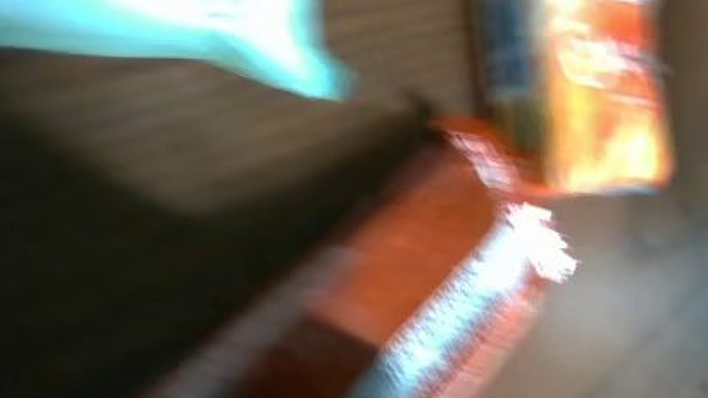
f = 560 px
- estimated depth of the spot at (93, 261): 9 centimetres
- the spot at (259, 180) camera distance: 11 centimetres
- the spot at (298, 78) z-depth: 12 centimetres
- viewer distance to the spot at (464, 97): 15 centimetres
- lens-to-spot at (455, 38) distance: 15 centimetres
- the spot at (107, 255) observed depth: 10 centimetres
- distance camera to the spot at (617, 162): 14 centimetres
